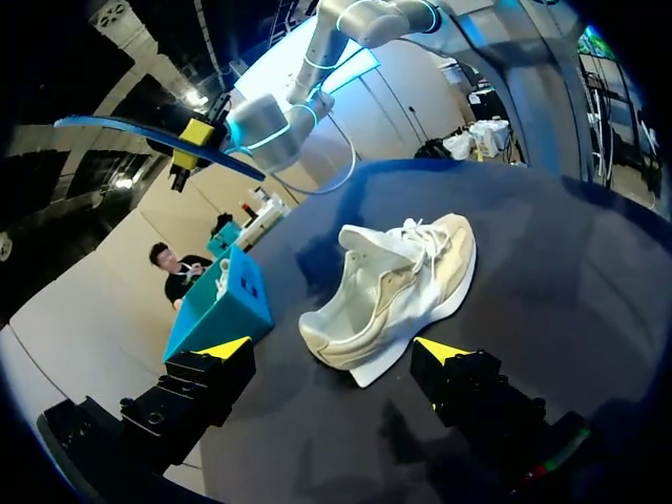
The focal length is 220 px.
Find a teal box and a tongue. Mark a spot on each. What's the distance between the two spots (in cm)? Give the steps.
Teal box: at (208, 320), depth ≈ 40.9 cm
Tongue: at (368, 236), depth ≈ 20.8 cm
Difference across the image ≈ 33.9 cm
Depth difference = 40.9 - 20.8 = 20.1 cm
Straight-line distance = √(difference across the image² + depth difference²) = √(33.9² + 20.1²) = 39.4 cm
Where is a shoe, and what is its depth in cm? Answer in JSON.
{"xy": [410, 273], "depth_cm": 22.9}
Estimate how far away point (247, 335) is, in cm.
45.9
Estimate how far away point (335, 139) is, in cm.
202.1
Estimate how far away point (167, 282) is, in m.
1.506
